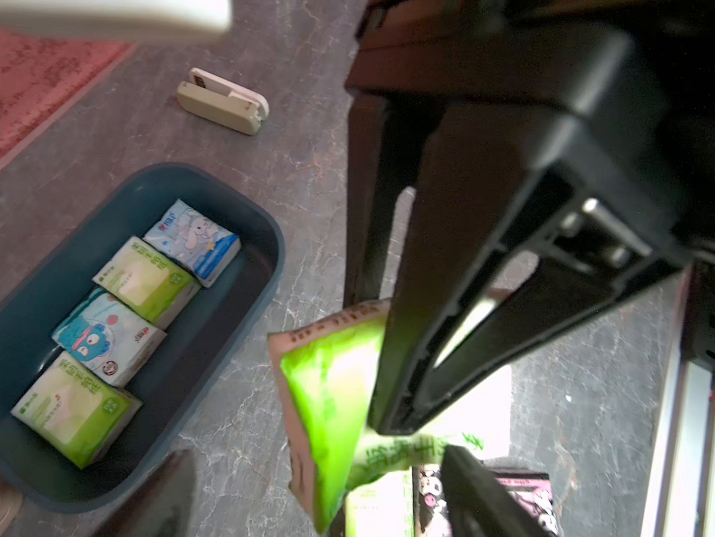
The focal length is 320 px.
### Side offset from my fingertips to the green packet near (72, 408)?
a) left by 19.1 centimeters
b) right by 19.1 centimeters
a) left by 19.1 centimeters

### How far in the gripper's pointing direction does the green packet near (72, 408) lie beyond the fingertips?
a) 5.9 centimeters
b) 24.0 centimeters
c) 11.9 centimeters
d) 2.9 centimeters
c) 11.9 centimeters

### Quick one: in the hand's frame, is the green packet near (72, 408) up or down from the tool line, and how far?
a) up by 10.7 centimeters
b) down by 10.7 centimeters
b) down by 10.7 centimeters

